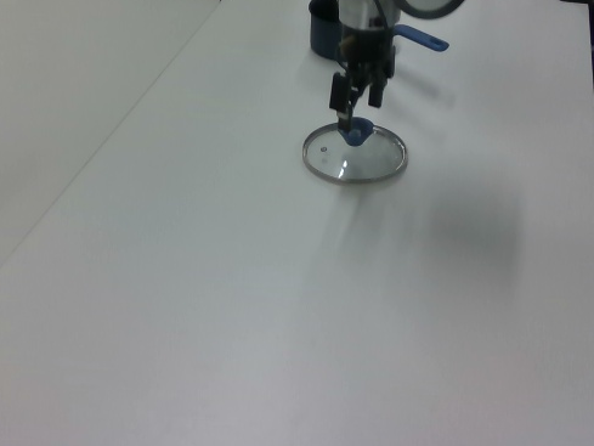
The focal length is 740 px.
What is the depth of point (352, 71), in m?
1.099
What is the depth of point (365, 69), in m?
1.106
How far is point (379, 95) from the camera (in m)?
1.185
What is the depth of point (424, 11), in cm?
91.9
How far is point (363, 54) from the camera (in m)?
1.075
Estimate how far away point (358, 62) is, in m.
1.085
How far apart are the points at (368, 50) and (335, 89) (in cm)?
7.3
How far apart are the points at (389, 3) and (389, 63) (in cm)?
15.6
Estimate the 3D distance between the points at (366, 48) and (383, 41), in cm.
2.6
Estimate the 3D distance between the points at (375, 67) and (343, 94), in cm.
8.1
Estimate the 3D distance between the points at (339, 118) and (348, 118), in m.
0.013
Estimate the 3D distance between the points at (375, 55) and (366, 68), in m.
0.037
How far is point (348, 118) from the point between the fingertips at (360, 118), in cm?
5.6
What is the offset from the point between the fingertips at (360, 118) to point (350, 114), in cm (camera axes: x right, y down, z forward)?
-2.6, -0.2, -5.4
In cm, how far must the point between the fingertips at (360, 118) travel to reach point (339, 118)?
6.2
